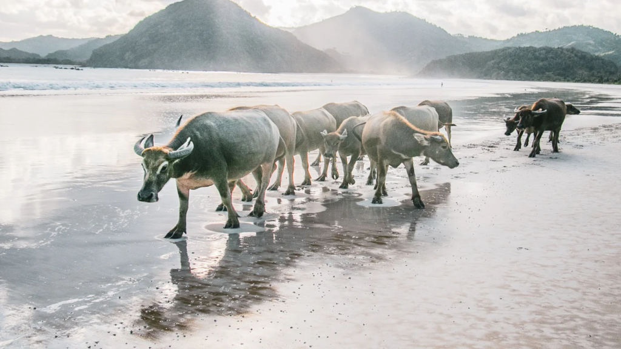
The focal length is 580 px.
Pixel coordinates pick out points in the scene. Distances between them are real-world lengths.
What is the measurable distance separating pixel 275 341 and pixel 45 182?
833 centimetres

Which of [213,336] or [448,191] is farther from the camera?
[448,191]

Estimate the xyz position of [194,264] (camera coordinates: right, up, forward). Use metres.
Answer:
(-1.41, -1.10, 7.05)

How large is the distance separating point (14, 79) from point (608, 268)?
70.7 m

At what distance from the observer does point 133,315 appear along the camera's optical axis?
5426 mm

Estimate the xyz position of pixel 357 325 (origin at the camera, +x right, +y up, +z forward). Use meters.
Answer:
(0.43, -1.38, 5.25)

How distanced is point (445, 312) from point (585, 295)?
5.56 ft

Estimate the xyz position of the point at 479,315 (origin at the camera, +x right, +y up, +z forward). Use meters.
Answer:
(1.61, -1.35, 5.51)

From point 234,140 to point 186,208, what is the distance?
128cm

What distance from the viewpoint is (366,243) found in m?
8.12

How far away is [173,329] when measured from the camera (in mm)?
5133

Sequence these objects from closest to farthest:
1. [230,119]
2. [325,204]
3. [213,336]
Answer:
[213,336] → [230,119] → [325,204]

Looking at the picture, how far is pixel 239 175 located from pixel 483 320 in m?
4.68

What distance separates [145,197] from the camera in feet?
23.6

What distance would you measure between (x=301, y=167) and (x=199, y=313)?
381 inches

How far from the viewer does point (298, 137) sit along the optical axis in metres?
12.8

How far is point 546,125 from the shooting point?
17.9 metres

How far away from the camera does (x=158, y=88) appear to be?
57125 millimetres

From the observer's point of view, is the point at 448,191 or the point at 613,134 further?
the point at 613,134

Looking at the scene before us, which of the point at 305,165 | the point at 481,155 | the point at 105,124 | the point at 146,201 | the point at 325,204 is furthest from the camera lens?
the point at 105,124

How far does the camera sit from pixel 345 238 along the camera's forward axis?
8375 mm

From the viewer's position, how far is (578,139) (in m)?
20.9
